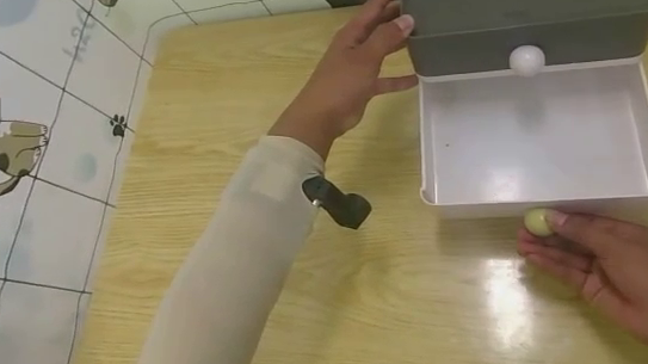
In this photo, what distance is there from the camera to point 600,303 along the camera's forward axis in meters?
0.464

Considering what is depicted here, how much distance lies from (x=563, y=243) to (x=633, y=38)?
19.8 centimetres

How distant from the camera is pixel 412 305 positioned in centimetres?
58.3

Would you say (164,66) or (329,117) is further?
(164,66)

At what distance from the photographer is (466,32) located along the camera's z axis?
1.522ft

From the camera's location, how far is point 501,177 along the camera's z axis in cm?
53.8

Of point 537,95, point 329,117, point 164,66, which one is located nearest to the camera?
point 329,117

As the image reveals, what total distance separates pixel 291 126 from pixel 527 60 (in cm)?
20.2

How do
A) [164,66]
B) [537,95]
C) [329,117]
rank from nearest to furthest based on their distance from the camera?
1. [329,117]
2. [537,95]
3. [164,66]

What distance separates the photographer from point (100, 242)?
71.5cm

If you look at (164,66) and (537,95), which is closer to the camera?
(537,95)

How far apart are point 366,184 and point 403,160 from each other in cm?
5.4

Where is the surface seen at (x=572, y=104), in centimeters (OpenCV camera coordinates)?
(23.6, -8.2, 52.7)

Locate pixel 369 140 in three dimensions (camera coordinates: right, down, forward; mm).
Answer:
(55, -56, 674)

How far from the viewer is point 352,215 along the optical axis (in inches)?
19.04

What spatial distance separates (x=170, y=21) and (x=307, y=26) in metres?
0.210

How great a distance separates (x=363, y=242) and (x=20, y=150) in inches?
14.82

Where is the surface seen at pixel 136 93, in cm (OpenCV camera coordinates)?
(-26.4, -13.8, 79.2)

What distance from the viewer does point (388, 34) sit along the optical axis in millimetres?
451

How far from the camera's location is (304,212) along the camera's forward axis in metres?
0.452

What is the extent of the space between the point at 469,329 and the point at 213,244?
277 mm

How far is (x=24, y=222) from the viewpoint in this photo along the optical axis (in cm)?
61.4
